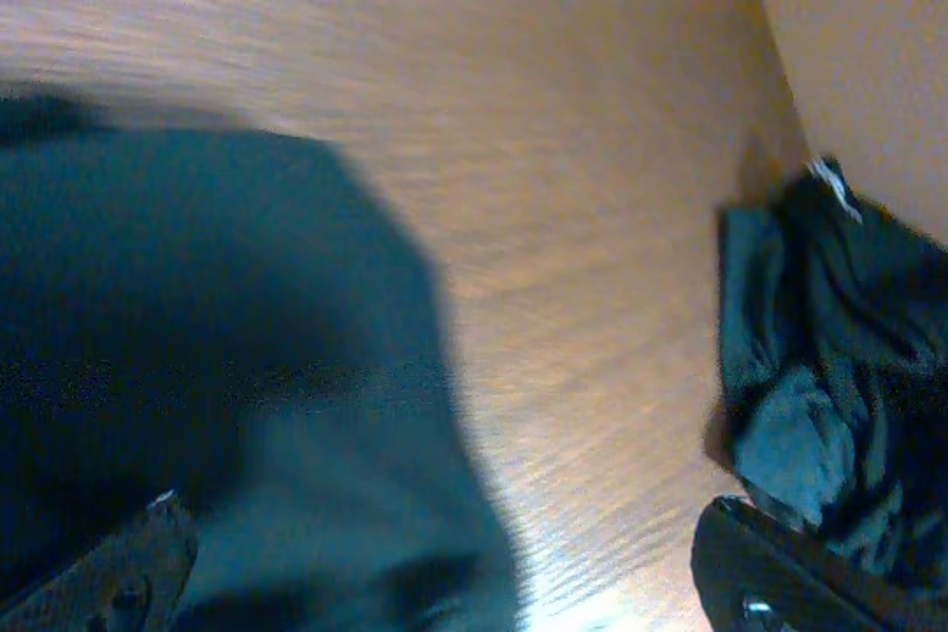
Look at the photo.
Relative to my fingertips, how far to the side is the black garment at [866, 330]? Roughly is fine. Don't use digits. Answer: Twenty-three centimetres right.
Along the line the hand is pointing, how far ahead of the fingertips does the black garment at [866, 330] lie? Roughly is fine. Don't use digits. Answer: Twenty-one centimetres.
